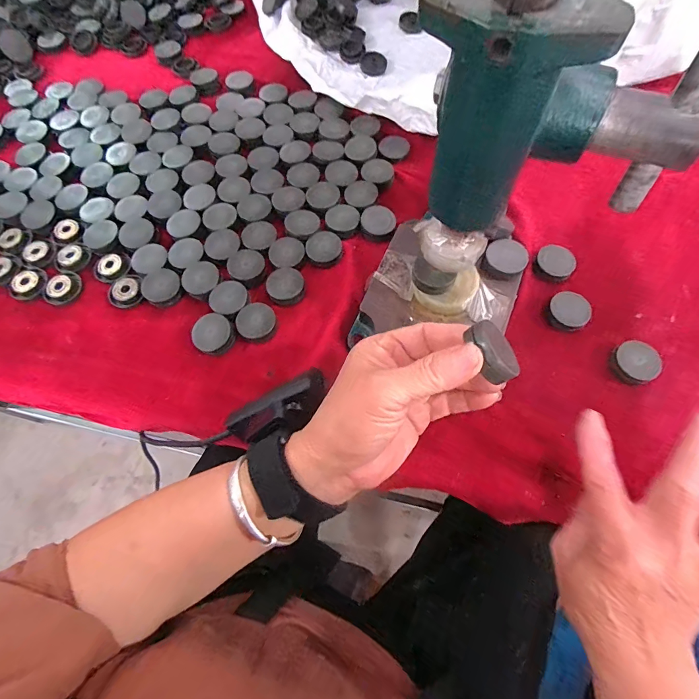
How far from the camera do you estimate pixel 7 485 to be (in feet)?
3.602

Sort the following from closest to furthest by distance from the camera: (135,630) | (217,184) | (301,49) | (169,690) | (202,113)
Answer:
(169,690)
(135,630)
(217,184)
(202,113)
(301,49)

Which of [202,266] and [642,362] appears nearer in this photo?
[642,362]

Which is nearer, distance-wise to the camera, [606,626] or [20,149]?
[606,626]

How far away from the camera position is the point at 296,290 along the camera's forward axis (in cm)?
33.3

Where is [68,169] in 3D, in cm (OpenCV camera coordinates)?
(-29.1, -18.7, 39.9)

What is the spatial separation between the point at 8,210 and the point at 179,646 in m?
0.421

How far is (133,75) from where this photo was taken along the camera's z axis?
0.466 m

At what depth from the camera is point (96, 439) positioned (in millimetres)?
1065

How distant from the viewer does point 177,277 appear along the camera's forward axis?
1.120 feet

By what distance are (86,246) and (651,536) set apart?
0.483 metres

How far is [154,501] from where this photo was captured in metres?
0.232

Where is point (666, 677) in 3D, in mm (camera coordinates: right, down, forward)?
(169, 174, 201)

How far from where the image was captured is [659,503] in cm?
20.5

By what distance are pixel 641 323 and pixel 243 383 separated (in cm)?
33.4

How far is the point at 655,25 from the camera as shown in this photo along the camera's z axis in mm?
351

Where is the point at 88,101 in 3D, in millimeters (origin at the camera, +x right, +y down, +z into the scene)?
(-300, -286, 442)

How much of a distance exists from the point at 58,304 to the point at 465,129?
36.3cm

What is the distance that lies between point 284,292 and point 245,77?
1.000 feet

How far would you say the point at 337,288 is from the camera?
1.100 feet

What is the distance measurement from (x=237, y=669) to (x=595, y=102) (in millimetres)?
342

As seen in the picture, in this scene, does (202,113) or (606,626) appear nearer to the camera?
(606,626)

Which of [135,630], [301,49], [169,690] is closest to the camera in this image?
[169,690]
